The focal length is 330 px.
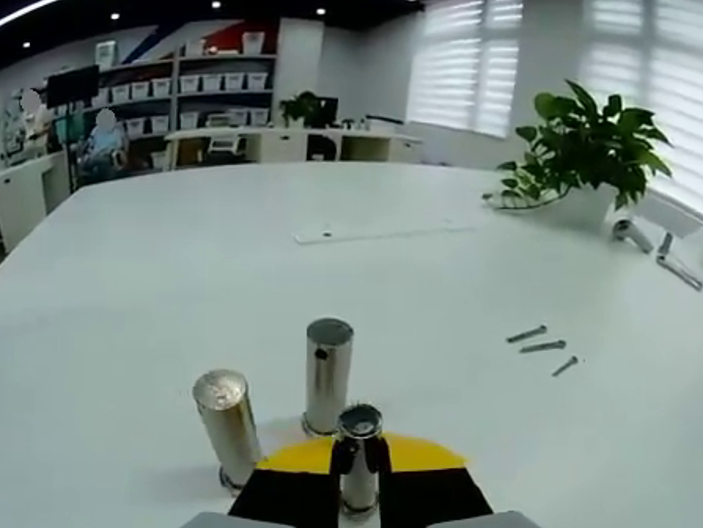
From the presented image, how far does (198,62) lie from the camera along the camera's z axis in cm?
371.8

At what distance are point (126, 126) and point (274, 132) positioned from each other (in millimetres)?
2821

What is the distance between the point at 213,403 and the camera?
95 millimetres

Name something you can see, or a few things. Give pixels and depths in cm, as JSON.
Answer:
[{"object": "smallest pin", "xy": [360, 425], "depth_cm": 10.2}]

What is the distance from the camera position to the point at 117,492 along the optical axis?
10.1cm

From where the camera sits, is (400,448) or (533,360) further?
(533,360)

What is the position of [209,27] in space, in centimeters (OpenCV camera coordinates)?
(-209.6, -359.5, 372.7)

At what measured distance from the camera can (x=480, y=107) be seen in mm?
2910

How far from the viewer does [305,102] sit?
293.3 cm

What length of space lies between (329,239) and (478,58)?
3.46 m

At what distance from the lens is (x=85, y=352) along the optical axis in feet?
0.59

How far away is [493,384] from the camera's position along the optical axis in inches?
7.83

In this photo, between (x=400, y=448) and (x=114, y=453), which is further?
(x=114, y=453)

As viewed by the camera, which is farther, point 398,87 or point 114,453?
point 398,87

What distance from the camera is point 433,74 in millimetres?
3431

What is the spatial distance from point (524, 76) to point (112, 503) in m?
3.34

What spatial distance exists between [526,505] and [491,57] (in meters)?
3.59

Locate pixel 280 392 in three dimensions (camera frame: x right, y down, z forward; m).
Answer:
(-0.042, 0.074, 0.181)
